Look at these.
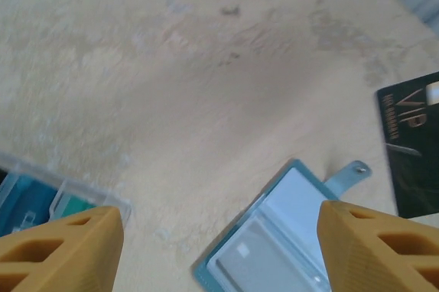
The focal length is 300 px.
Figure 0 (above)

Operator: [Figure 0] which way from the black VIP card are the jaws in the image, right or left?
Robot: left
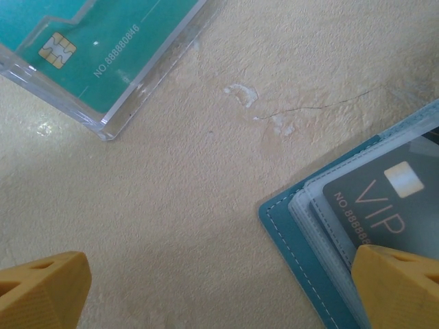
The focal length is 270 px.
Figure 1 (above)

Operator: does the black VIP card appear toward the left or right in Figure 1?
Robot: right
